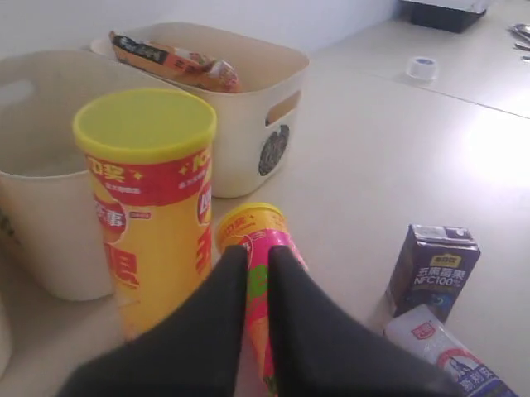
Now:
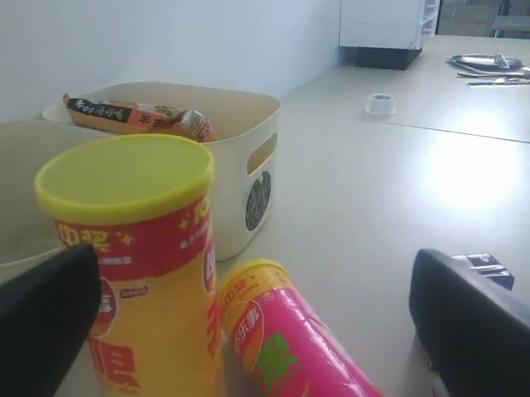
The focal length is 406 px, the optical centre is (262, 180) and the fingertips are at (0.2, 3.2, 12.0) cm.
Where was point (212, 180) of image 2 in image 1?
[213, 137]
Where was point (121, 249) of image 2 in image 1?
[132, 182]
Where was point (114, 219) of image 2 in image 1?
[129, 160]
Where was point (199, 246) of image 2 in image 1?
[196, 188]
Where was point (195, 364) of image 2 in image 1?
[183, 275]
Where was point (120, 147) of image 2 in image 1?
[145, 100]
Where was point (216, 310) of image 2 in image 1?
[207, 239]
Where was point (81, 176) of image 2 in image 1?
[110, 122]
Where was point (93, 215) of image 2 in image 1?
[114, 155]
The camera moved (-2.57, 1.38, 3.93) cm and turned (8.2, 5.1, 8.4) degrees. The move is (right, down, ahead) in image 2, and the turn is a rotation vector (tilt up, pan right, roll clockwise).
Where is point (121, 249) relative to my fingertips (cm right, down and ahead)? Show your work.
Same point in image 1: (132, 182)
Lens distortion: small
Corrected for the turn = (132, 182) rotated by (-8.2, -5.1, -8.4) degrees = (95, 264)
Disparity in x = 95 - 121 = -26 px
Pixels from centre = 95 - 262 = -167 px
Depth = (focal length * move right - pixels from centre * move ahead) / disparity = (406 * (-2.57) - (-167) * 3.93) / (-26) = (-1043.42 - (-656.31)) / (-26) = -387.11 / (-26) = 14.9 cm
Right of the camera = (x - centre x) * depth / focal length = (121 - 262) * 14.9 / 406 = -5.2 cm
Down from the camera = (y - centre y) * depth / focal length = (249 - 180) * 14.9 / 406 = 2.5 cm
From the fingertips = (right, down, depth) - fingertips = (-5.2, 2.5, 14.9) - (0.2, 3.2, 12.0) = (-5.4, -0.7, 2.9) cm
Between the fingers? no
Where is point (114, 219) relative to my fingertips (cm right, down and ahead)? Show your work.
Same point in image 1: (129, 160)
Lens distortion: small
Corrected for the turn = (129, 160) rotated by (-8.2, -5.1, -8.4) degrees = (89, 242)
Disparity in x = 89 - 114 = -25 px
Pixels from centre = 89 - 262 = -173 px
Depth = (focal length * move right - pixels from centre * move ahead) / disparity = (406 * (-2.57) - (-173) * 3.93) / (-25) = (-1043.42 - (-679.89)) / (-25) = -363.53 / (-25) = 14.5 cm
Right of the camera = (x - centre x) * depth / focal length = (114 - 262) * 14.5 / 406 = -5.3 cm
Down from the camera = (y - centre y) * depth / focal length = (219 - 180) * 14.5 / 406 = 1.4 cm
From the fingertips = (right, down, depth) - fingertips = (-5.3, 1.4, 14.5) - (0.2, 3.2, 12.0) = (-5.5, -1.8, 2.5) cm
Between the fingers? no
